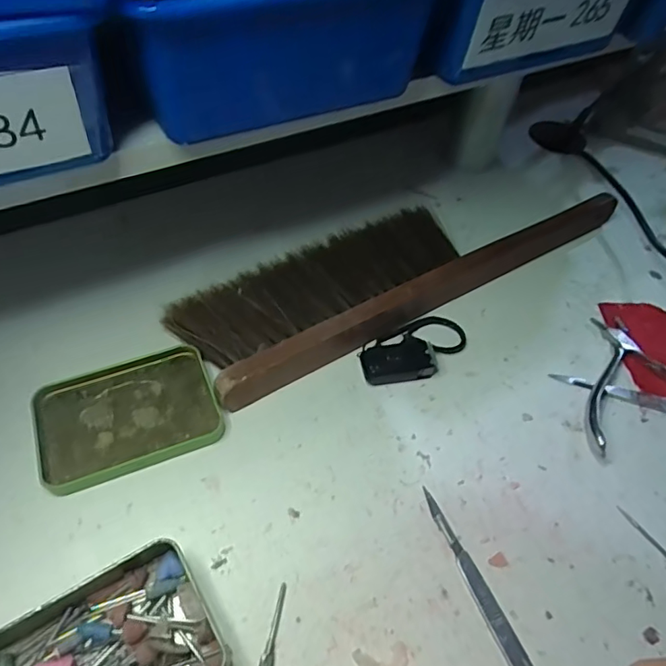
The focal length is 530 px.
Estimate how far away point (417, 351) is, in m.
0.34
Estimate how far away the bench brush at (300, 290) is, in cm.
39.1
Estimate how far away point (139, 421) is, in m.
0.30
